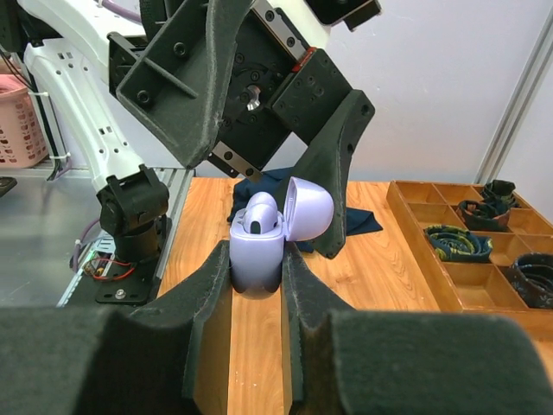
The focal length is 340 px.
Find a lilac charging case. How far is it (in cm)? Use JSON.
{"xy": [260, 229], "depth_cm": 12.0}
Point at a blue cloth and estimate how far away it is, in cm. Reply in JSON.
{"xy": [359, 220], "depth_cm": 64.3}
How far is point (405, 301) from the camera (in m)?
0.503
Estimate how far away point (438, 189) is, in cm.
71.5
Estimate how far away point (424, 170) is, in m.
0.834
